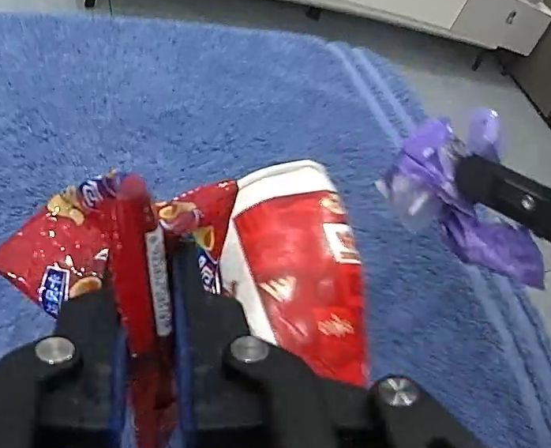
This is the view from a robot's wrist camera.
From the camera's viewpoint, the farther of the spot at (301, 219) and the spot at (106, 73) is the spot at (106, 73).
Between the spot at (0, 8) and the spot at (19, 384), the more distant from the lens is the spot at (0, 8).
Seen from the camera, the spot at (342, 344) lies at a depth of 7 in.
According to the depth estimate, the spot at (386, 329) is 10 in from the camera.
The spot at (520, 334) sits 12 in from the camera.
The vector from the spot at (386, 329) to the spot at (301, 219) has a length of 3 in.
